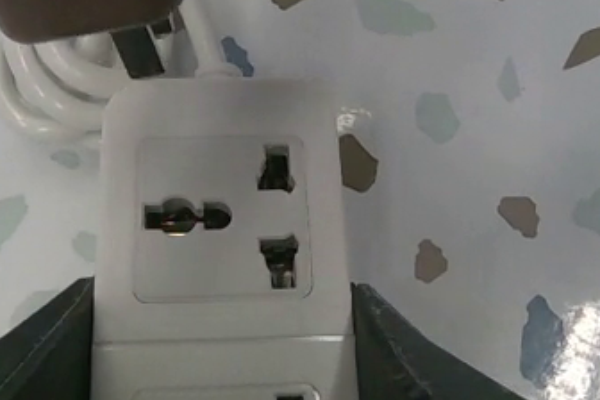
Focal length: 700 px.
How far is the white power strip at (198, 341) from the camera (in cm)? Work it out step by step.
Physical span ≈ 4.6 cm
Opposite edges: (93, 341), (352, 341)
Apparent span = 352 − 93 = 259 px
Depth = focal length × physical span / apparent span = 700 × 4.6 / 259 = 12.4 cm
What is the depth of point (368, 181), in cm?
17.2
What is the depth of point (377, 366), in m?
0.11
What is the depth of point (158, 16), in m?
0.08
